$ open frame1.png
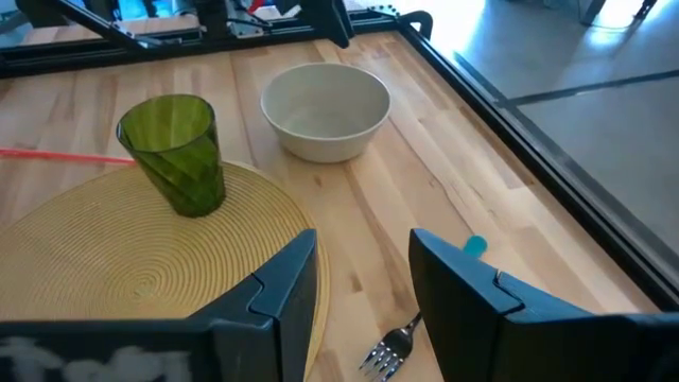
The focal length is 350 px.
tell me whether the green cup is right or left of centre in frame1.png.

left

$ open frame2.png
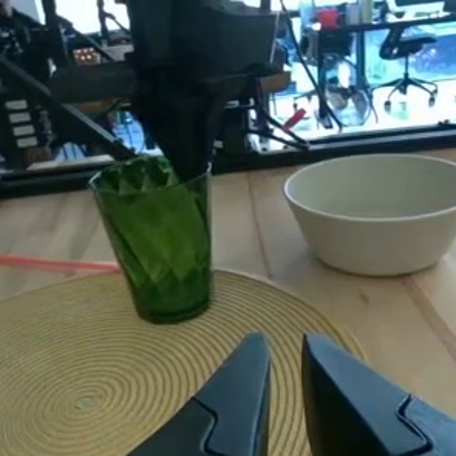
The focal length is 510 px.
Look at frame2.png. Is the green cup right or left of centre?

left

